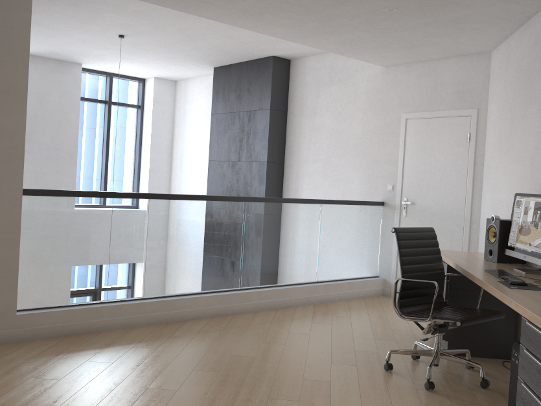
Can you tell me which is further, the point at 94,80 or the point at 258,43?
the point at 94,80

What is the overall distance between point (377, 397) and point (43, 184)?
7412mm

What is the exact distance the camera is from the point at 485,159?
5.70 meters

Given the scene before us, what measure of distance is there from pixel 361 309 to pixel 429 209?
4.43 feet

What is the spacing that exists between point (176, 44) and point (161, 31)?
2.13ft

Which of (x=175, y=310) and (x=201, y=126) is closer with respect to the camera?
(x=175, y=310)

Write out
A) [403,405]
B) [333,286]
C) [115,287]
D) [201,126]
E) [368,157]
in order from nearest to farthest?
[403,405] < [115,287] < [333,286] < [368,157] < [201,126]

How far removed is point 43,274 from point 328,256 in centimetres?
299

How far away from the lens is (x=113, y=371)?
3.70 m

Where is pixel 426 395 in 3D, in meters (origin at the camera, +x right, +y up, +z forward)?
(0.97, -1.19, 3.54)

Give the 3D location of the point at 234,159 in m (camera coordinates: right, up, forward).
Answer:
(-0.54, 0.66, 8.61)

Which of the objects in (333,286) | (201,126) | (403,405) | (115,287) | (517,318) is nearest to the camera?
(403,405)

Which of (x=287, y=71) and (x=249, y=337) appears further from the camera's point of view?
(x=287, y=71)

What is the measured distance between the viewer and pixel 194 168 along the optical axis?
10.1 meters

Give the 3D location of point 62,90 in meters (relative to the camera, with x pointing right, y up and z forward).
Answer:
(-3.36, 1.82, 9.41)

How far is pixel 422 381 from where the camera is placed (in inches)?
149

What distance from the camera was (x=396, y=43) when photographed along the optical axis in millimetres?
5651

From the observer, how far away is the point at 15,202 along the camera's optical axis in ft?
13.6

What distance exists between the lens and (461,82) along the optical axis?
597 centimetres

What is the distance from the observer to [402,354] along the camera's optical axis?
3962 mm

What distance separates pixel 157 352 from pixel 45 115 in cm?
635

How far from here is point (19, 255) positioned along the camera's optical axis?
4.18 metres

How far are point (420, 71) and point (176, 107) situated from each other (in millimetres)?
5475
